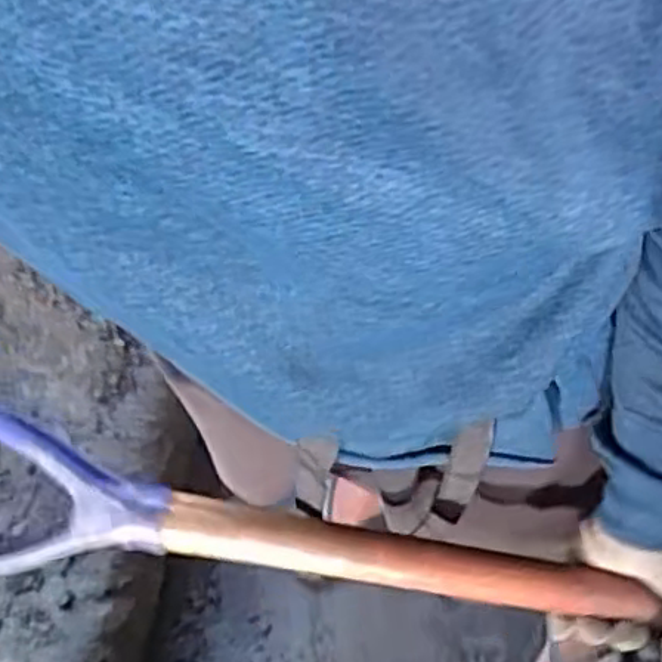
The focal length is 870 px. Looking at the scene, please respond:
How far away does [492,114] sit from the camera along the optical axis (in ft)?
0.637

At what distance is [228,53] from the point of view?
0.200 metres

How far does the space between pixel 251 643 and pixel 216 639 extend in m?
0.052

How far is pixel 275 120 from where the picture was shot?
0.215 meters

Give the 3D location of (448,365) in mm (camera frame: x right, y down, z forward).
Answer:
(58, 17, 421)

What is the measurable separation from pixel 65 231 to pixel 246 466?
1.802 ft

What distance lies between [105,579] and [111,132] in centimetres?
100.1

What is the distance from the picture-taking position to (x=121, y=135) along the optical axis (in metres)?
0.244

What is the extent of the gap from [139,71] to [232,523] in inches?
16.63

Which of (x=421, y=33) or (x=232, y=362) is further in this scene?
(x=232, y=362)

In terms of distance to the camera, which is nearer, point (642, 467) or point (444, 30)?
point (444, 30)

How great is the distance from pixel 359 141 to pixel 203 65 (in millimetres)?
38

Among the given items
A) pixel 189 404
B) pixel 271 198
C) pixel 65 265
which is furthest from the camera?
pixel 189 404

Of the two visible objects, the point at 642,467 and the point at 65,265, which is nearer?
the point at 65,265

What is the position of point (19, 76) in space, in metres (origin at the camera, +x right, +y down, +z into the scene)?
(-0.073, -0.060, 0.233)

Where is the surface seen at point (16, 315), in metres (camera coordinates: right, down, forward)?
(-0.407, -0.014, 1.245)

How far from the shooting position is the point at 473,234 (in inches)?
9.54

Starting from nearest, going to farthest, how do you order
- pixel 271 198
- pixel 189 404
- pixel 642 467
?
1. pixel 271 198
2. pixel 642 467
3. pixel 189 404

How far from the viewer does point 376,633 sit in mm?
1217

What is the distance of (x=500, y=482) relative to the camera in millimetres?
610

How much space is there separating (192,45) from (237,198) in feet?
0.193

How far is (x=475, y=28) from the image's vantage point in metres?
0.180

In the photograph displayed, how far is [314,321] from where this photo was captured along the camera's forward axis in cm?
36.4
